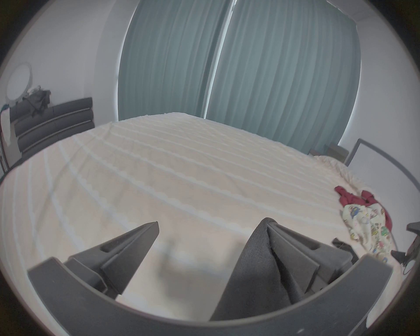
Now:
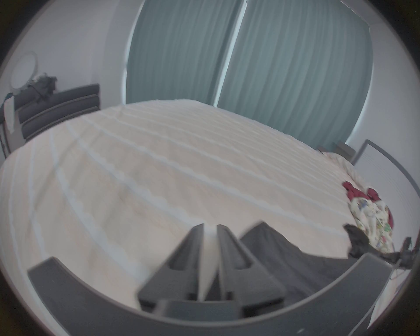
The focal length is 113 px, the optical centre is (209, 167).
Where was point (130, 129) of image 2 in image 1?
[114, 152]
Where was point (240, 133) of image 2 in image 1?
[224, 148]
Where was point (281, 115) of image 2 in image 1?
[270, 122]
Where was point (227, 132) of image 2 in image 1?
[210, 148]
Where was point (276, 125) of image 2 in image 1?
[265, 133]
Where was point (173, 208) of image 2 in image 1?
hidden
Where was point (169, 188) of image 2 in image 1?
[143, 214]
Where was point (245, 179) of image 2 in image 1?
[219, 200]
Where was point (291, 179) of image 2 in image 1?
[272, 193]
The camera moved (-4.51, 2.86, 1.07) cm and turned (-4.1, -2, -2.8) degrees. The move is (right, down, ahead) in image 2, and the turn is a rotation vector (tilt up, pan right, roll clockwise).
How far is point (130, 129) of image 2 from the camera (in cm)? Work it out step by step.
Same point in image 1: (114, 152)
Lens distortion: too large to triangulate
Depth by eye ≈ 26.7 cm
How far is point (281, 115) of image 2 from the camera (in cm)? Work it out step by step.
Same point in image 1: (270, 122)
Lens distortion: too large to triangulate
Depth by eye ≈ 106.1 cm
